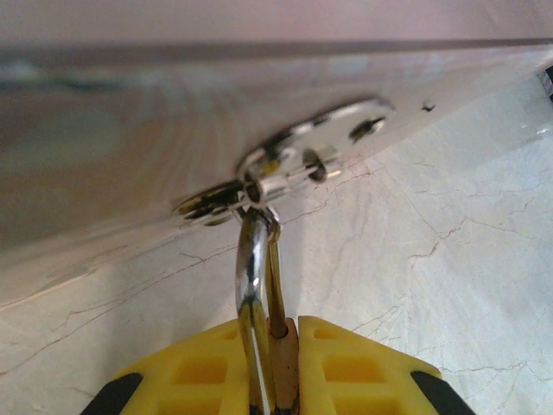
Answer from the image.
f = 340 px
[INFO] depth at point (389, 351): 7.1 cm.
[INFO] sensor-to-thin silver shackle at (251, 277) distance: 5.9 cm.
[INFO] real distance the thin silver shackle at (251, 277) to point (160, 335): 4.9 cm.
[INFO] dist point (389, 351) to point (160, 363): 4.7 cm.
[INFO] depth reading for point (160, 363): 6.7 cm.
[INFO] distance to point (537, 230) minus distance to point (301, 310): 13.5 cm.
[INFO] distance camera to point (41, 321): 8.0 cm.
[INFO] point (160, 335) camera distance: 9.3 cm.
